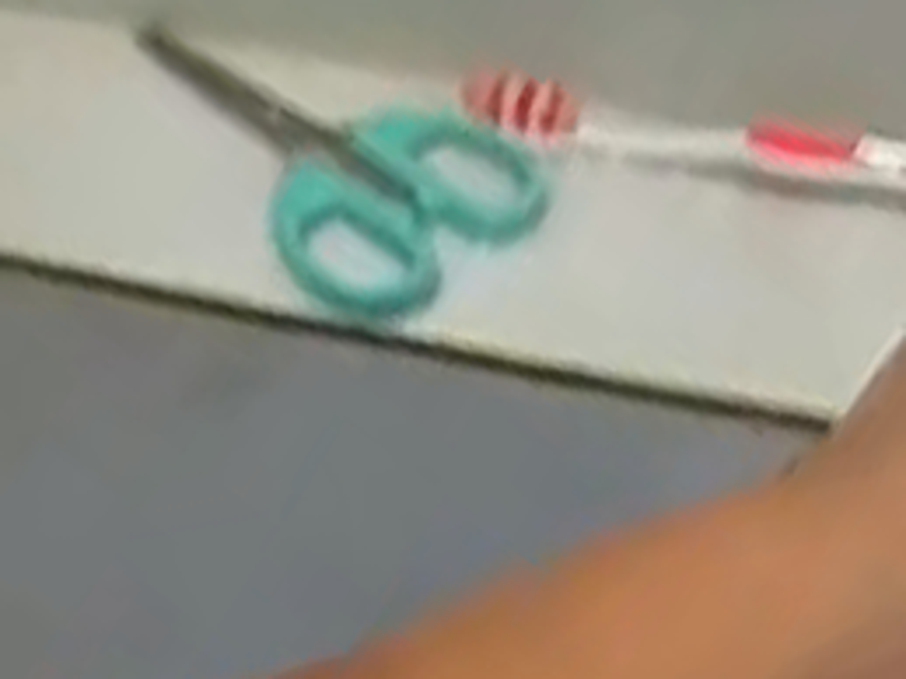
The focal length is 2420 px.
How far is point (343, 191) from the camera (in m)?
0.600
